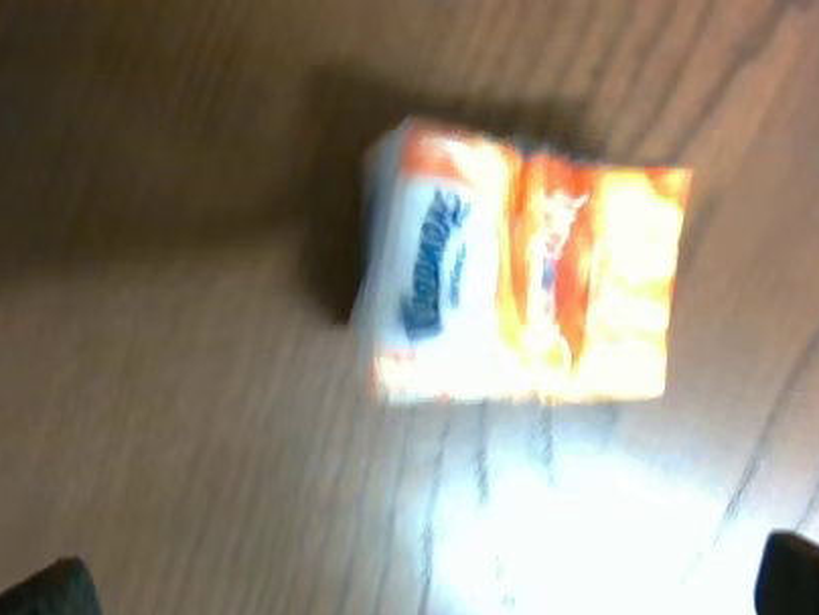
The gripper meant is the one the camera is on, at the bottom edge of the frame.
**Question:** What offset, measured in the gripper's frame, separates the fingertips from the orange-and-white packet at 524,258? Roughly is fine.
**Answer:** right 2 cm, up 3 cm, forward 7 cm

